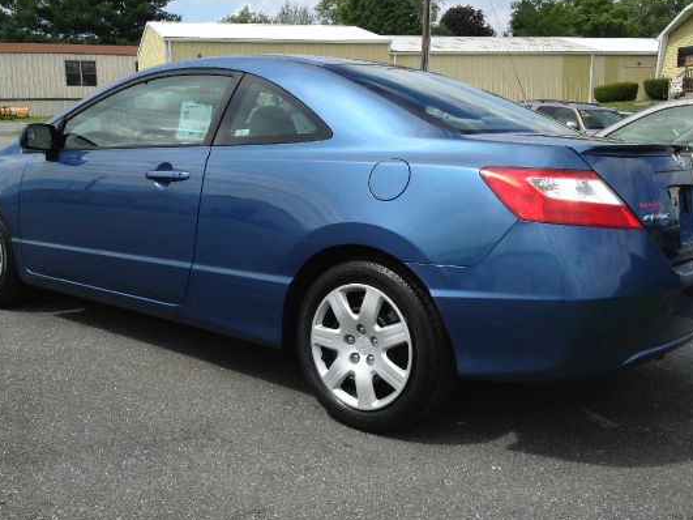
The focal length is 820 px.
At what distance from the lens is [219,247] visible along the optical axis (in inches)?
146

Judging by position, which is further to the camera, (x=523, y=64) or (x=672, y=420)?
(x=523, y=64)

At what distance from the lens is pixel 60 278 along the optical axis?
15.0 feet

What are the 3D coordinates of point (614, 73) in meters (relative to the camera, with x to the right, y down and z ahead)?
(13.35, -9.29, 41.34)

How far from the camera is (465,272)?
9.81 ft

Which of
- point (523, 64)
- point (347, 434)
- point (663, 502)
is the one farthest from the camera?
point (523, 64)

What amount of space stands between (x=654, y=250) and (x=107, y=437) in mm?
2216

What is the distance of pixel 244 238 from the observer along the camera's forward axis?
3598 mm

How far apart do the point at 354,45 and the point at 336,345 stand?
106 ft

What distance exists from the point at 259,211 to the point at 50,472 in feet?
4.40

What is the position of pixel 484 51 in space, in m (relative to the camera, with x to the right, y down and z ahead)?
(6.40, -9.63, 38.15)

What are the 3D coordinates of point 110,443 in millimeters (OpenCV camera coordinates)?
(-925, 718, 3198)

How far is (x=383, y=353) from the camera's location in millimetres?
3255

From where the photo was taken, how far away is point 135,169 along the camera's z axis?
408 centimetres

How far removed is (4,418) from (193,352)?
1.19 meters

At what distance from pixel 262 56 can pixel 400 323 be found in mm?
1656

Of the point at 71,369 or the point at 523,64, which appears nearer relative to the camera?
the point at 71,369

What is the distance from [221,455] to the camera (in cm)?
313

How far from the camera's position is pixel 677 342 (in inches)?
128

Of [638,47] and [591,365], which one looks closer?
[591,365]

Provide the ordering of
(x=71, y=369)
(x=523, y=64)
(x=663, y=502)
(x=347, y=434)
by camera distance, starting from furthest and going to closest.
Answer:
(x=523, y=64)
(x=71, y=369)
(x=347, y=434)
(x=663, y=502)

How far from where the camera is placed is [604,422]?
3.54m

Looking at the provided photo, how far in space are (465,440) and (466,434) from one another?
2.7 inches
